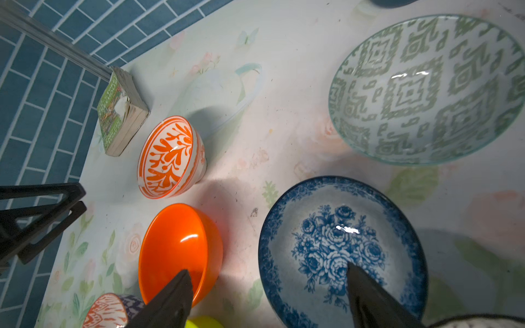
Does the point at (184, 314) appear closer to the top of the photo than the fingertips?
no
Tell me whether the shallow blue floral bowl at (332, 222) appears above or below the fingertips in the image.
above
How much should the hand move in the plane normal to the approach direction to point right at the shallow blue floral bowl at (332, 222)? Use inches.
right by 2.6 inches; down by 1.5 inches
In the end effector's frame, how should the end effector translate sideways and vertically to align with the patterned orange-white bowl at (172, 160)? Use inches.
left by 5.8 inches; down by 1.1 inches
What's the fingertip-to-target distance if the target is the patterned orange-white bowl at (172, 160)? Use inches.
9.9 inches
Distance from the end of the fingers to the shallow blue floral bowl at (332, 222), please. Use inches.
4.3 inches
